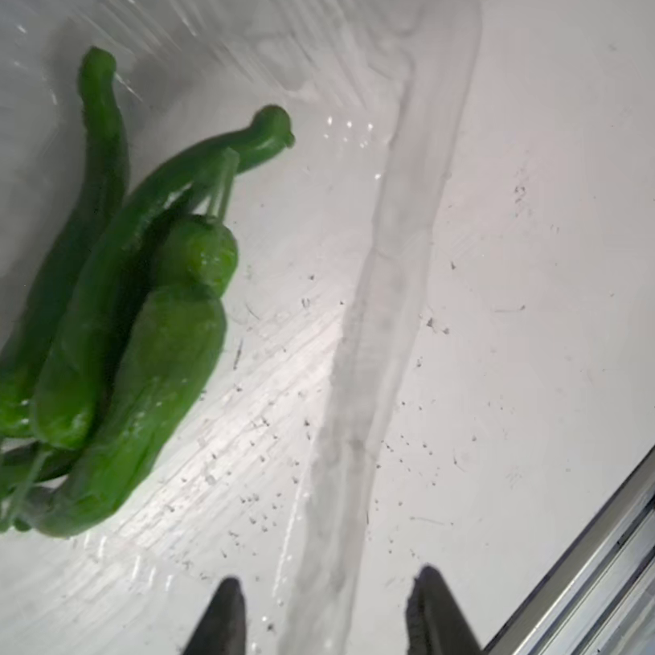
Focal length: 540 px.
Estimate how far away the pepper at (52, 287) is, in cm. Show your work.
Physical span ≈ 9.6 cm
Edges: (6, 436), (114, 93)
Apparent span = √((114 − 6)² + (436 − 93)²) = 360 px
Distance = focal length × physical span ÷ apparent span = 540 × 9.6 ÷ 360 = 14.4 cm
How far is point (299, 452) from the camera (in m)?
0.215
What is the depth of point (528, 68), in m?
0.235
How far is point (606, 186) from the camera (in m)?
0.266
